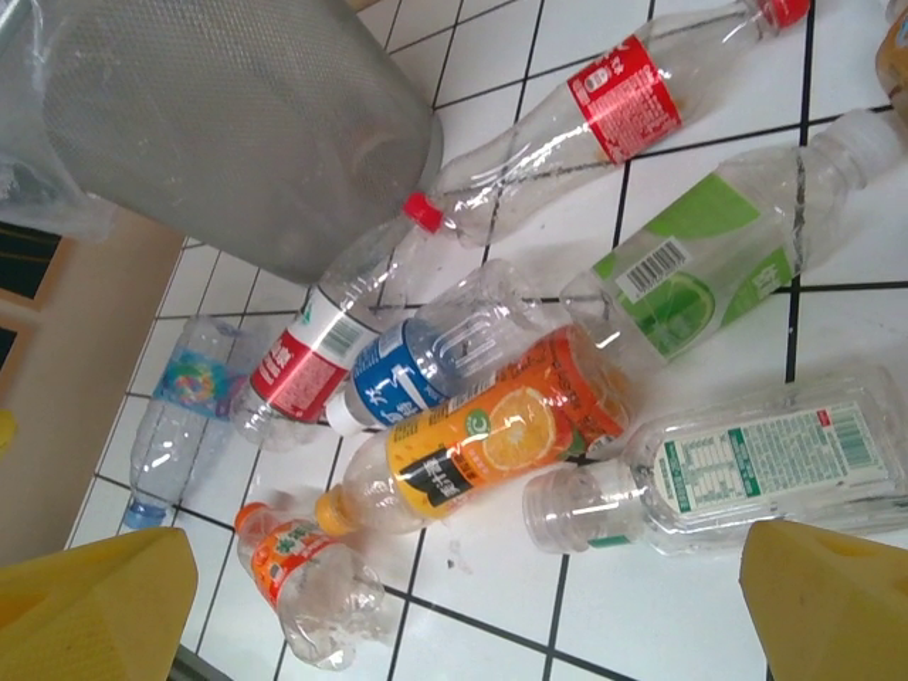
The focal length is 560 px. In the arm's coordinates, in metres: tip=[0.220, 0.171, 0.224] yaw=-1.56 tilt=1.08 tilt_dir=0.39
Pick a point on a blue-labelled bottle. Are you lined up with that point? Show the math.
Blue-labelled bottle: at (446, 351)
Spot straight below the gripper: (742, 606)
Offset right in the image ≈ -0.119 m
Offset up in the image ≈ 0.141 m
Image right, in the arm's axes = (cos(yaw), sin(yaw)) = (cos(-1.56), sin(-1.56)) = (0.011, -1.000)
Image up, in the arm's axes = (-sin(yaw), cos(yaw)) = (1.000, 0.011)
Move = offset right × image right + offset up × image up = -0.119 × (0.011, -1.000) + 0.141 × (1.000, 0.011) = (0.140, 0.121) m
Target = tip + move = (0.220, 0.171) + (0.140, 0.121) = (0.360, 0.292) m
Distance to move = √(0.140² + 0.121²) = 0.185 m
Lined up (within 0.02 m)? 0.185 ≥ 0.02, so no
